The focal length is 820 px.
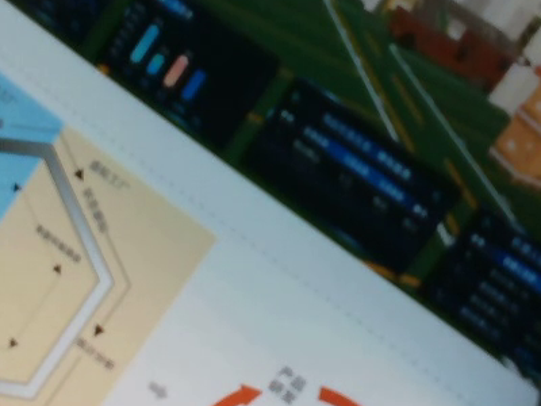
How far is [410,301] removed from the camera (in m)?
0.133

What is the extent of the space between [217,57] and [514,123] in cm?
5.0

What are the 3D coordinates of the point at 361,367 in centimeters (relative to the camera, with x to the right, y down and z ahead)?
(1.5, 2.7, 13.5)

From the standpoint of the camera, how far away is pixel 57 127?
0.144 metres

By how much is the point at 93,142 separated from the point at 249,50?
0.032m

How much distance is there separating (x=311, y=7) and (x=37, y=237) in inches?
2.44

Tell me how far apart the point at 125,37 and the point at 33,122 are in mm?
22

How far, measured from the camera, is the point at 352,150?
0.133 m

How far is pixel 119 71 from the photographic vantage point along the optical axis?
0.468ft

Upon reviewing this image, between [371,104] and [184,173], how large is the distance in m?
0.033

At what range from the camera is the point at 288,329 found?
0.449 feet

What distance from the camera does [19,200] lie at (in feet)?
0.478

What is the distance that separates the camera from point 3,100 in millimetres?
147

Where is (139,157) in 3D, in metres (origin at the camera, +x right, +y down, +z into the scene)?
(-0.022, -0.008, 0.141)

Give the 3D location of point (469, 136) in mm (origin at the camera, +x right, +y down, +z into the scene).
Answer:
(32, -11, 130)

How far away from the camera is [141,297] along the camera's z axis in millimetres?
140

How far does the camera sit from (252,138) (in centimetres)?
13.7
